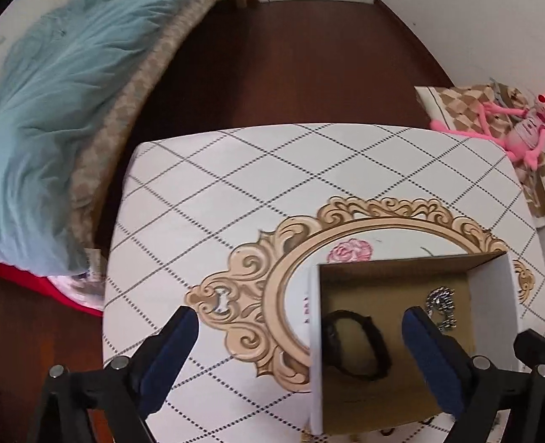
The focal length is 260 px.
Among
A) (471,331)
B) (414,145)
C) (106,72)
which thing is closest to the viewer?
(471,331)

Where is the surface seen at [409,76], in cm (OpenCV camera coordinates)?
(66.9, -74.8, 102.4)

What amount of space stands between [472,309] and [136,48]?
71.9 cm

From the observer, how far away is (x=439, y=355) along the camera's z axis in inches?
2.61

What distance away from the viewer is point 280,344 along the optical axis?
0.22m

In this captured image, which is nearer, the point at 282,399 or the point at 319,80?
the point at 282,399

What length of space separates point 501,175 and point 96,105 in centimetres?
65.7

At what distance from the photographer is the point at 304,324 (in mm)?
221

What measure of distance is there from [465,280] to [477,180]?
0.15m

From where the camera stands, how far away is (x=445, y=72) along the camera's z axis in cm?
90.5

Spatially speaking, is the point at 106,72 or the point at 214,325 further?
the point at 106,72

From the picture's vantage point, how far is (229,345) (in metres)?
0.22

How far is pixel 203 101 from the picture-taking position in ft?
3.37

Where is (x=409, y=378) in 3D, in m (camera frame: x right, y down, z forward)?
(0.125, 0.147, 0.184)

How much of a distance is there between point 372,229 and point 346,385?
0.16 metres

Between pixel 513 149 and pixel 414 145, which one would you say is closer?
pixel 414 145

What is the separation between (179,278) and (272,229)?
0.11m

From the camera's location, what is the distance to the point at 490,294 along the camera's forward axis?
0.17 meters

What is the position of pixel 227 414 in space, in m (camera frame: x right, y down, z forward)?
(-0.048, 0.179, 0.191)

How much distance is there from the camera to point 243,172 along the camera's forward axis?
0.963 feet

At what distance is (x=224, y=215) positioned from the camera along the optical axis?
0.896 ft

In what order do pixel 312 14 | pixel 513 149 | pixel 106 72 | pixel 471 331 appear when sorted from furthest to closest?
pixel 312 14
pixel 513 149
pixel 106 72
pixel 471 331

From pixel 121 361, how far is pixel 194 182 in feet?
0.82
